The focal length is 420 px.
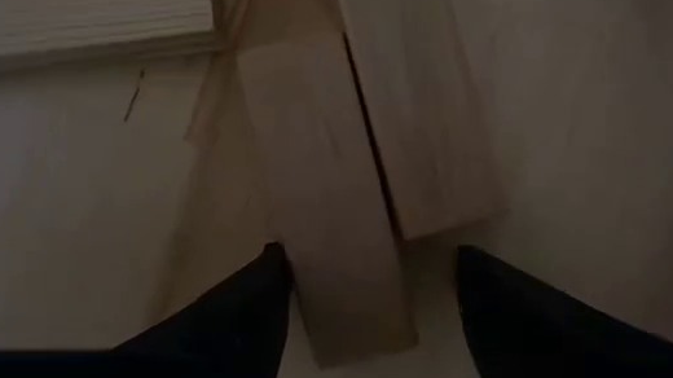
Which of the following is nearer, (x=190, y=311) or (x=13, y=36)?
(x=190, y=311)

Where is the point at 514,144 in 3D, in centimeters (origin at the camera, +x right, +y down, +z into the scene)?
(4.3, -1.1, 10.2)

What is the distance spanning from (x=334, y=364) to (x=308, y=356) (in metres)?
0.01

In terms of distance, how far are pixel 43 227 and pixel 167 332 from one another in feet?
0.21

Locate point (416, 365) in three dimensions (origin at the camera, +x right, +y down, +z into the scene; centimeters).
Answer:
(2.0, 4.4, 10.3)

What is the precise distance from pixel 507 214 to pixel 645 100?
1.71 inches

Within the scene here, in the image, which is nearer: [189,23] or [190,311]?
[190,311]

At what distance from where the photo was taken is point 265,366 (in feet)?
0.27

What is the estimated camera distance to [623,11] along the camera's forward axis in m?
0.10

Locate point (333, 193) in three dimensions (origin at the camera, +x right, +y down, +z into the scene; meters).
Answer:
(-0.001, 0.001, 0.091)

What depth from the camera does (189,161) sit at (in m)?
0.10

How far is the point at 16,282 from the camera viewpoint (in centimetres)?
10.5

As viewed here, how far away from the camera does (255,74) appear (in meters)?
0.09

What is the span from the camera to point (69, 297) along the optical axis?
105 mm

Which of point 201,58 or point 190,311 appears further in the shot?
point 201,58

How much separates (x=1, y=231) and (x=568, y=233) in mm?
142

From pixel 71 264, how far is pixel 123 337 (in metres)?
0.02

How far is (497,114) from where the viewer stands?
0.10m

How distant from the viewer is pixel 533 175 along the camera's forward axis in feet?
0.33

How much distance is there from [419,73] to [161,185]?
0.221 ft

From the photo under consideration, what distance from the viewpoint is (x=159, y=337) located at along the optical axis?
0.06m
